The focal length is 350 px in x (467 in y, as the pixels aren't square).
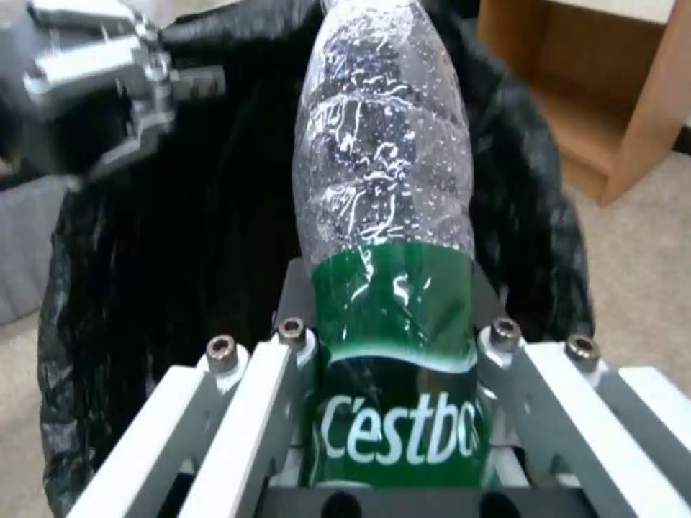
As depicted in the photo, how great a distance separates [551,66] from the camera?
3.401ft

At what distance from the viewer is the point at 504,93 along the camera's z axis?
16.1cm

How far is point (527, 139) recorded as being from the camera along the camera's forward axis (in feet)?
0.52

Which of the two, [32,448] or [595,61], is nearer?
[32,448]

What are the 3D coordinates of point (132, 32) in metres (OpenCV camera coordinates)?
(-0.106, -0.085, 0.173)

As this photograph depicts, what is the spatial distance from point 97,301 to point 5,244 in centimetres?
56.8

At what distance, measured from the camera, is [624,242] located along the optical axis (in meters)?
0.69

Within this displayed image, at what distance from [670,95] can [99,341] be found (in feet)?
3.17

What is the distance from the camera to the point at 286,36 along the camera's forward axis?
182 millimetres

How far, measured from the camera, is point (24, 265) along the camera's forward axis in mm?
594

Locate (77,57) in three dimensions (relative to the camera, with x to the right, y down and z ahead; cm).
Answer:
(-11.0, -6.2, 14.3)

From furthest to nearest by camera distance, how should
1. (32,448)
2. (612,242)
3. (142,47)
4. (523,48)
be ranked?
(523,48) → (612,242) → (32,448) → (142,47)

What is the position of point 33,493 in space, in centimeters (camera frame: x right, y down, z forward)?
(-42.1, 23.7, 47.2)

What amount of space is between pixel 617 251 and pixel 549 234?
2.232 ft

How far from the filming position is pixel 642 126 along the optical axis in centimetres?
68.4

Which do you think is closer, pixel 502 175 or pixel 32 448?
pixel 502 175

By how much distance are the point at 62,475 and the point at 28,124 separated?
0.400 ft

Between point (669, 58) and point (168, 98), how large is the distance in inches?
32.68

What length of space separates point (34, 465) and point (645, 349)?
915 millimetres

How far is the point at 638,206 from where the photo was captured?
0.75m

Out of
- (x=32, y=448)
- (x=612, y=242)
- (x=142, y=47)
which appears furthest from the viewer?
(x=612, y=242)

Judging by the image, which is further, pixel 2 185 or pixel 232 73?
pixel 2 185

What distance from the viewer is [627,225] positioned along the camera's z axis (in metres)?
0.72
